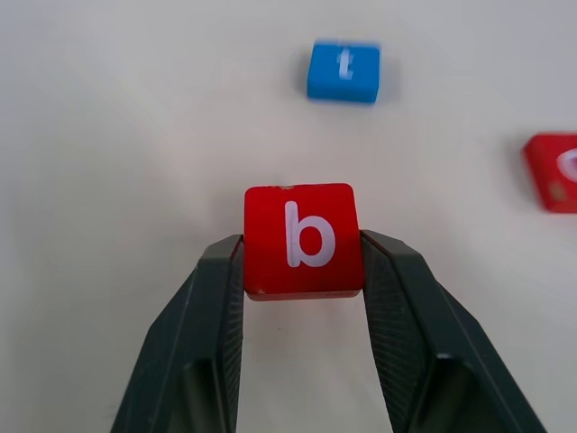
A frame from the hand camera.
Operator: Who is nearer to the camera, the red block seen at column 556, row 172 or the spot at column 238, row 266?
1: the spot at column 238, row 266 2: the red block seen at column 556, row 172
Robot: 1: the spot at column 238, row 266
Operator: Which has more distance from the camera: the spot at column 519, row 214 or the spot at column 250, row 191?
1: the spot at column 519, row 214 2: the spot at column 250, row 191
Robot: 1: the spot at column 519, row 214
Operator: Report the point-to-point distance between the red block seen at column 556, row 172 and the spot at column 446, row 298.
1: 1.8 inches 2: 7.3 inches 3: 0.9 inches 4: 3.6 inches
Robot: 4: 3.6 inches
